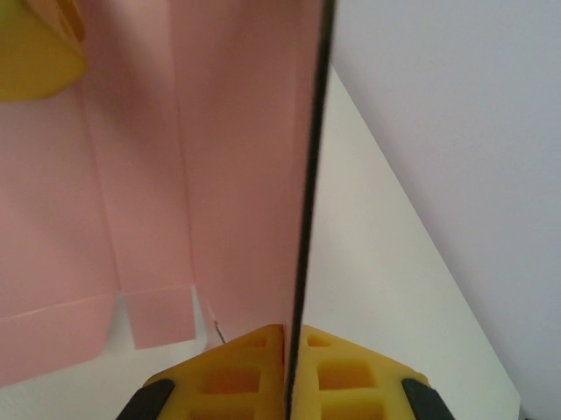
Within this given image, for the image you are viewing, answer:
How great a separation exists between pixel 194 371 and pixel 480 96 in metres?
0.46

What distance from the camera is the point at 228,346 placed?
77 millimetres

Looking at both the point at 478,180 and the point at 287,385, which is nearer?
the point at 287,385

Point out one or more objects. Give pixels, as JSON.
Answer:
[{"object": "paper box", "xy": [237, 175]}]

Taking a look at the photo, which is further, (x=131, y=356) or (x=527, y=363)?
(x=527, y=363)

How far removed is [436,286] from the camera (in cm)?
46.6

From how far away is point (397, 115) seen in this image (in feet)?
1.57

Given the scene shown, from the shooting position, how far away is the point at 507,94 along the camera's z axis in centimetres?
38.8

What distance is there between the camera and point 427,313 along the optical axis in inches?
16.98

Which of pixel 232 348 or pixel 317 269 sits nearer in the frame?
pixel 232 348

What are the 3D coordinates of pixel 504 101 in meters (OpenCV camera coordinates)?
(0.258, -0.126, 0.393)

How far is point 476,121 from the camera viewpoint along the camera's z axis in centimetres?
42.0

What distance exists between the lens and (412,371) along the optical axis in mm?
67

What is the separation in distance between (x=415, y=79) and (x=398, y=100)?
36 mm

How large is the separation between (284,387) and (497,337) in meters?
0.60

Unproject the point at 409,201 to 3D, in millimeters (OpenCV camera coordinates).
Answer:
(182, -12, 486)

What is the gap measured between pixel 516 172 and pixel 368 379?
45.4 centimetres

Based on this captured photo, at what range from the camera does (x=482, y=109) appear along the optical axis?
0.41m
